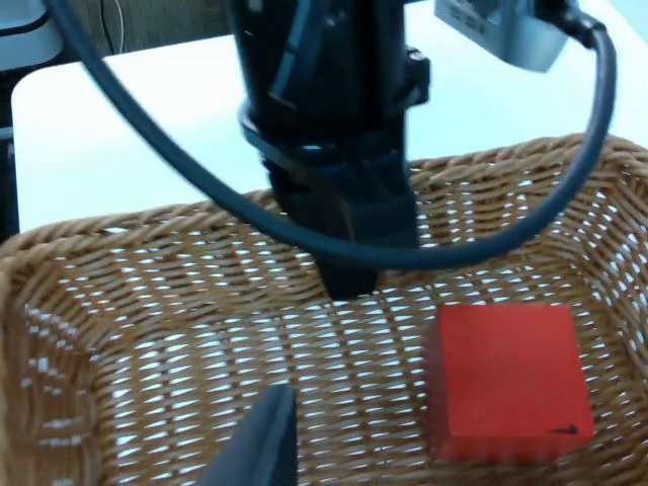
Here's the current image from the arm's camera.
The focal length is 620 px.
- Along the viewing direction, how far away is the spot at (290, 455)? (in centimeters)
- Around 9.6 cm.
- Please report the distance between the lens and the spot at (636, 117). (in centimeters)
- Maybe 63.9 cm.
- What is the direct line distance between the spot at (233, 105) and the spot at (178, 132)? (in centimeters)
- 6.3 cm or so.
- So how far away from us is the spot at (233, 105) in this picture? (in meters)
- Approximately 0.625 m.
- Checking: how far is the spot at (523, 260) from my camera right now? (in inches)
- Maybe 17.8 in.
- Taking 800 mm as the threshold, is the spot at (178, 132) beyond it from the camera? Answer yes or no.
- no
